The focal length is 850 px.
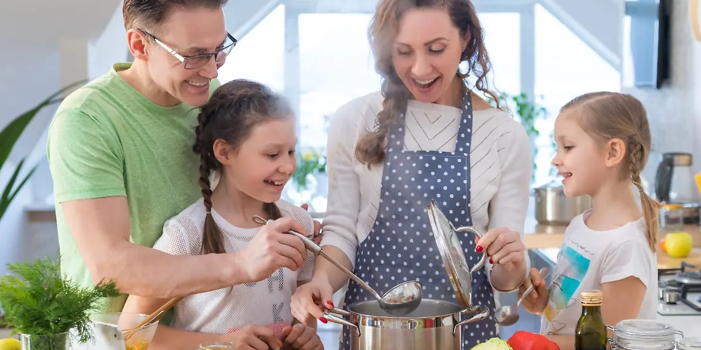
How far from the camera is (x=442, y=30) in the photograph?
5.48 ft

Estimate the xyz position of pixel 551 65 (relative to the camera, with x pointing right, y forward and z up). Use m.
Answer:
(1.32, 5.54, 0.72)

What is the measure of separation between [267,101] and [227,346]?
2.21 feet

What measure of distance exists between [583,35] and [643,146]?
384 cm

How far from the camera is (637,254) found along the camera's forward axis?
65.1 inches

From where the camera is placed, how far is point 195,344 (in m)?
1.56

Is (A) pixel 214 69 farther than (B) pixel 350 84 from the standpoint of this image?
No

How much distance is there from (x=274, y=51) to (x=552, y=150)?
1863mm

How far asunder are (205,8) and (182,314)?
590 mm

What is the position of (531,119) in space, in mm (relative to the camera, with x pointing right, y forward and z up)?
(1164, 5404, 354)

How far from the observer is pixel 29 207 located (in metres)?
5.20

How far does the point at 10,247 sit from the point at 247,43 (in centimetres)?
185

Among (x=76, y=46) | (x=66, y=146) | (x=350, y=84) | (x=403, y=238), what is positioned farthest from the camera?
(x=350, y=84)

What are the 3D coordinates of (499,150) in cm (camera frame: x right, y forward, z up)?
(31, 176, 5)

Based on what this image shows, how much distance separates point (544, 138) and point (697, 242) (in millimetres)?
2234

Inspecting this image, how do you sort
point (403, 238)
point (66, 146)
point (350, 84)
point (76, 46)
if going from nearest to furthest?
point (66, 146) < point (403, 238) < point (76, 46) < point (350, 84)

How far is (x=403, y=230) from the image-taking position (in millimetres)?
1796

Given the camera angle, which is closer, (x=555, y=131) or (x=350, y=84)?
(x=555, y=131)

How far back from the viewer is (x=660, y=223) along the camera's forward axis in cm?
329

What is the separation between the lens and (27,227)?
521 centimetres

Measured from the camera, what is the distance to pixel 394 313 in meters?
1.43

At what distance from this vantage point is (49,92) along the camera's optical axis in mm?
4479

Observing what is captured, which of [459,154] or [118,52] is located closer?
[459,154]
